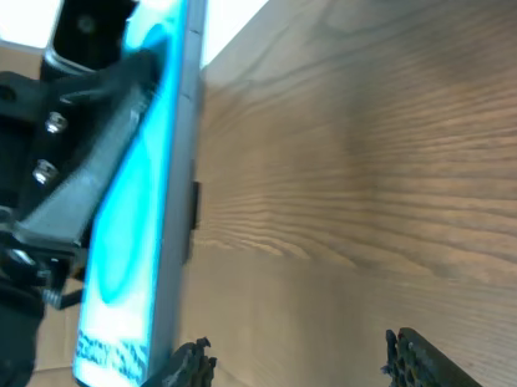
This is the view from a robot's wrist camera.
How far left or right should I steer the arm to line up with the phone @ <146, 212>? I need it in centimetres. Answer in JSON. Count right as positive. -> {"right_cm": -3.8}
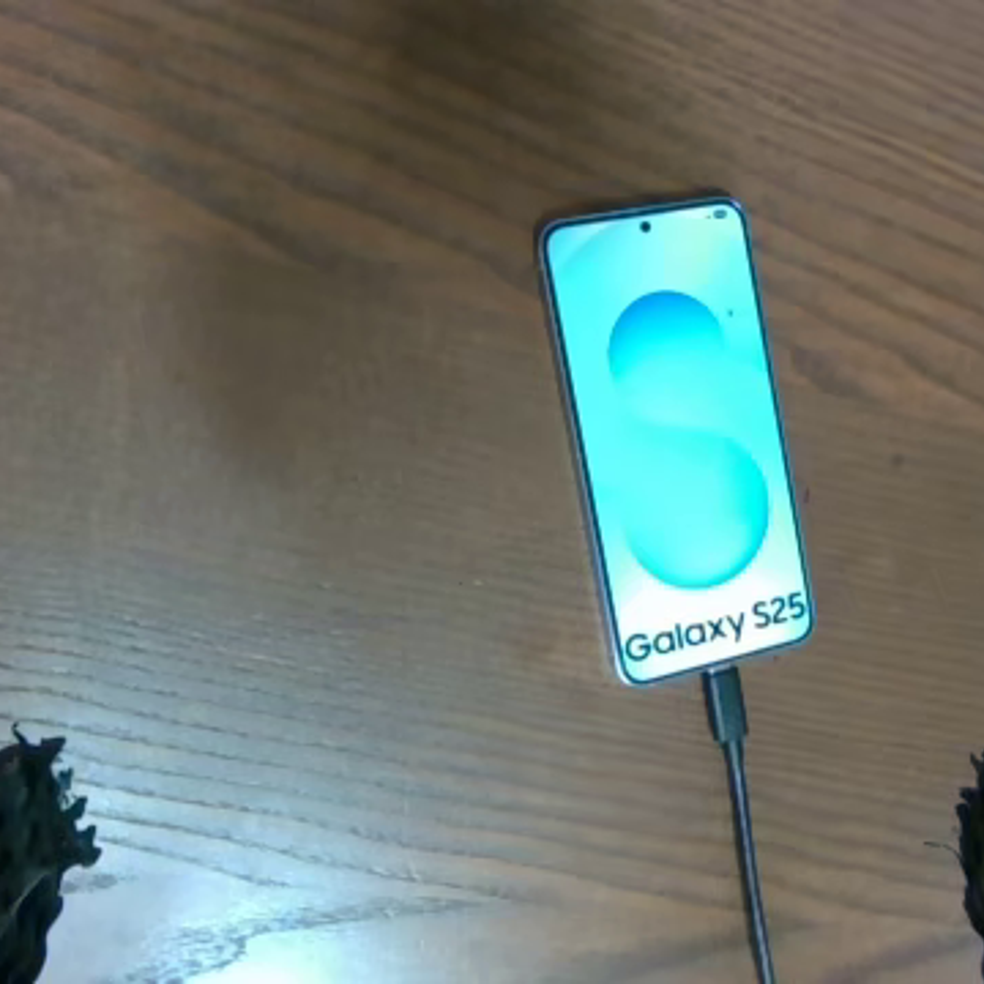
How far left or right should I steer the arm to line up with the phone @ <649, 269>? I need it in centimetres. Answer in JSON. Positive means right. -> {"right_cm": 4.7}
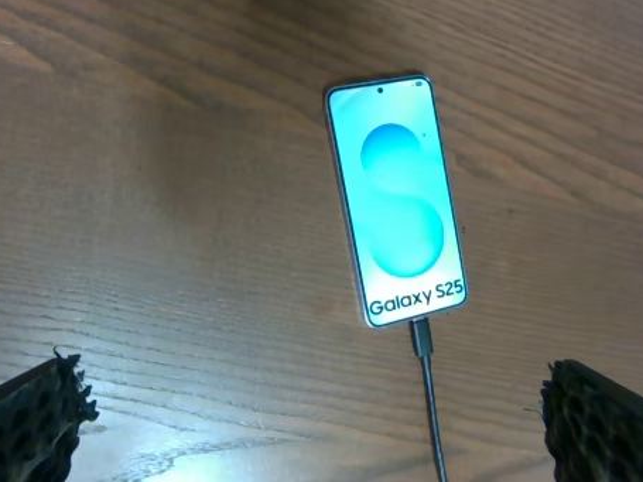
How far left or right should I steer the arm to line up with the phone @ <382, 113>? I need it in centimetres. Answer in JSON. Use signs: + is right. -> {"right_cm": 4.7}
